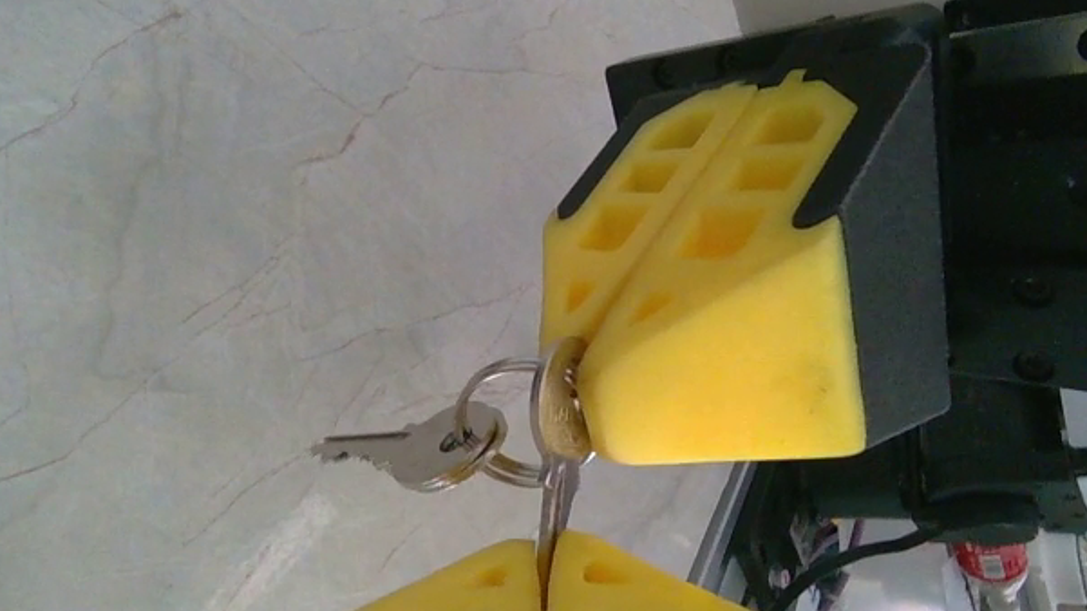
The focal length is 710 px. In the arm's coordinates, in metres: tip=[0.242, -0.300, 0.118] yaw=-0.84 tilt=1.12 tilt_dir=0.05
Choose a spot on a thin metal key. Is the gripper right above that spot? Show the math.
Thin metal key: at (557, 487)
Where the gripper would land: (174, 567)
Gap right in the image ≈ -0.003 m
Gap up in the image ≈ 0.011 m
Image right, in the arm's axes = (cos(yaw), sin(yaw)) = (cos(-0.84), sin(-0.84)) = (0.667, -0.745)
Image up, in the arm's axes = (-sin(yaw), cos(yaw)) = (0.745, 0.667)
Move = gap right × image right + gap up × image up = -0.003 × (0.667, -0.745) + 0.011 × (0.745, 0.667) = (0.006, 0.010) m
Goal = tip + move = (0.242, -0.300) + (0.006, 0.010) = (0.248, -0.290) m
Distance to move = √(0.006² + 0.010²) = 0.012 m
Lined up (within 0.02 m)? 0.012 < 0.02, so yes
